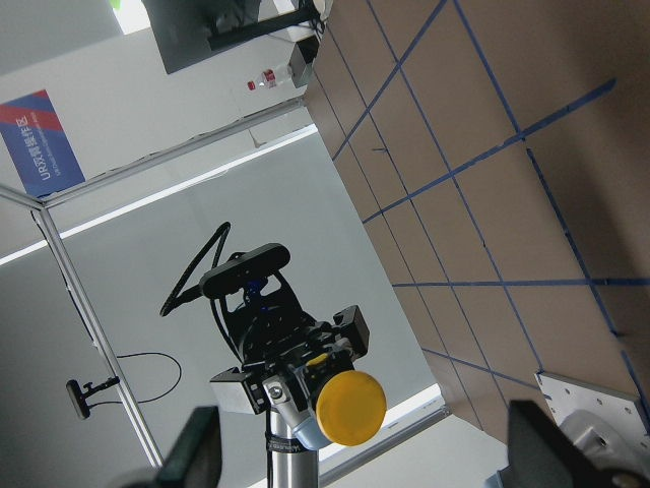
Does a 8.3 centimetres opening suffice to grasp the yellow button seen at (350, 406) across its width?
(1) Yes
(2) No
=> (1)
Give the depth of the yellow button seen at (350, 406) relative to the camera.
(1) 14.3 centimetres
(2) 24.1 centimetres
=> (2)
